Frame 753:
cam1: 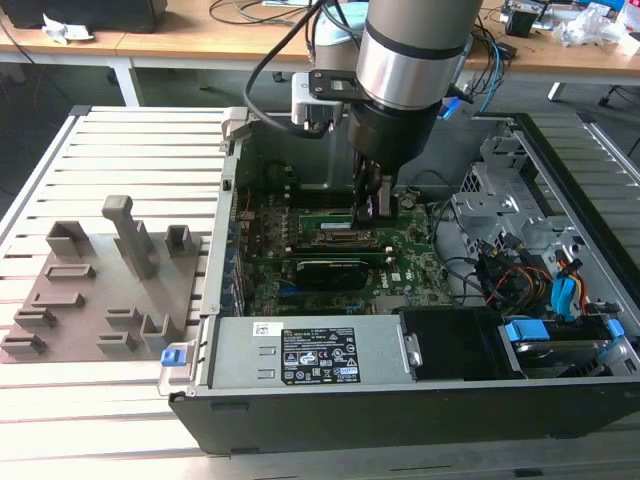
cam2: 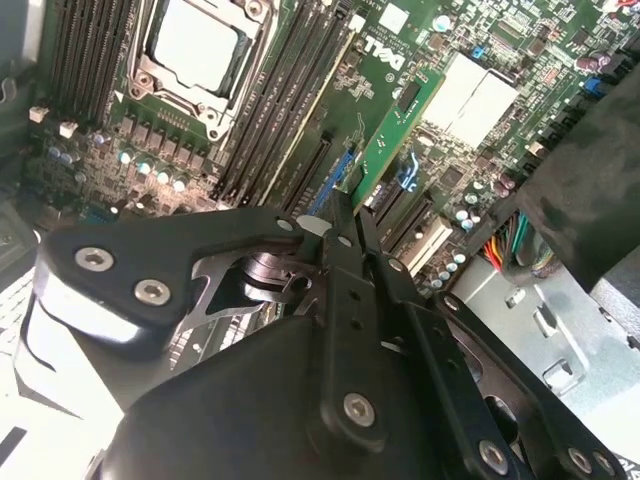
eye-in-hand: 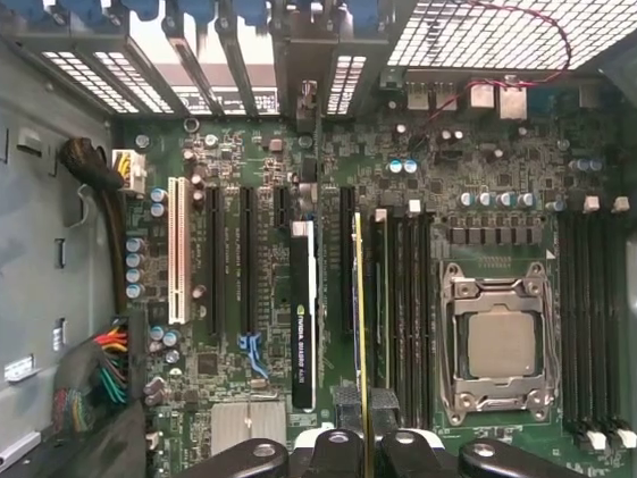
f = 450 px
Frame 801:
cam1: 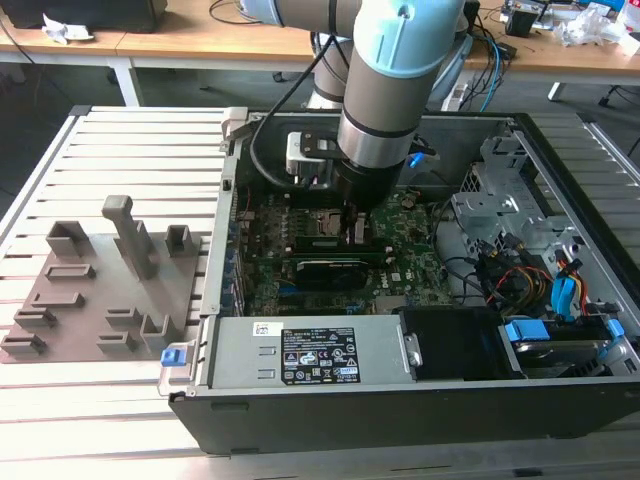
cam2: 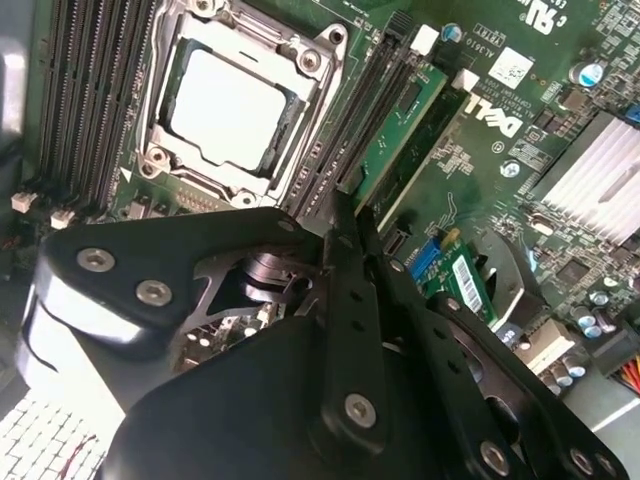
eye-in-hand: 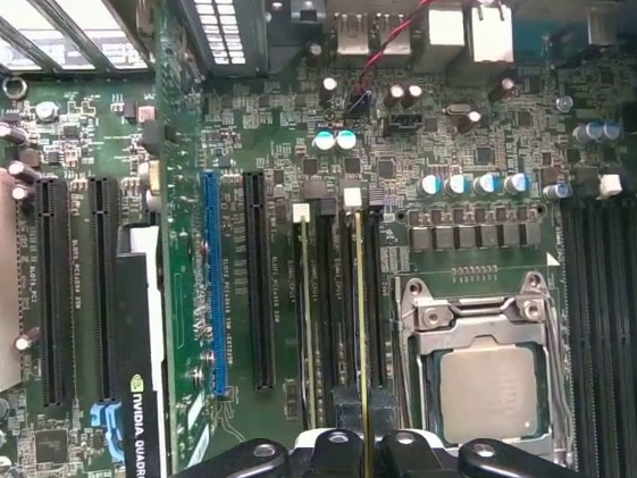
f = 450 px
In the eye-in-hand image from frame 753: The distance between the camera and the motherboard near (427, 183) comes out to 286 millimeters.
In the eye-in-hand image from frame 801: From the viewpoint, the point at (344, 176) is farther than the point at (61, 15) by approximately 54 millimeters.
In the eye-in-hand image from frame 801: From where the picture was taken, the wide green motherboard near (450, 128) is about 202 millimeters away.
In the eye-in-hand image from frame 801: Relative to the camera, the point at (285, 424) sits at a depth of 192 millimeters.
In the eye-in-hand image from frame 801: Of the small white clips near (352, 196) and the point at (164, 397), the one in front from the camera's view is the point at (164, 397).
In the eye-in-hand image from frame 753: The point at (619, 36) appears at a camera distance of 212 millimeters.
